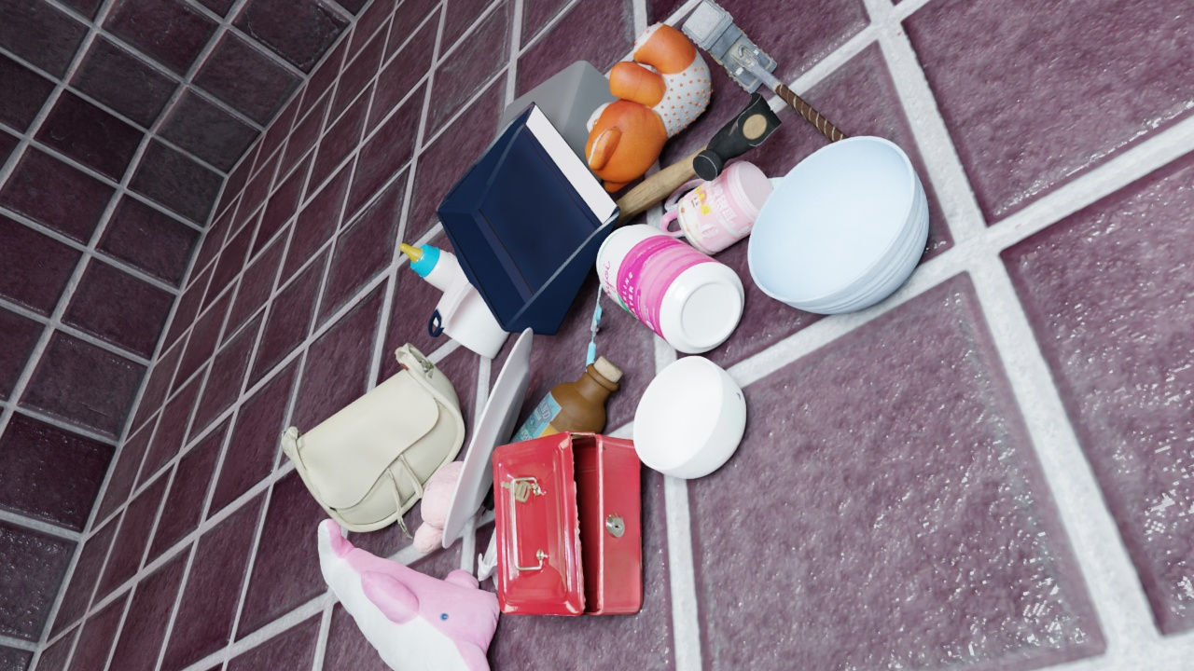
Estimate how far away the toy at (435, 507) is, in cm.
98.3
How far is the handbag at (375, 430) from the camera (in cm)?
104.9
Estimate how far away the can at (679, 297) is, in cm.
83.6
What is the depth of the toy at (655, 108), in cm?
96.0
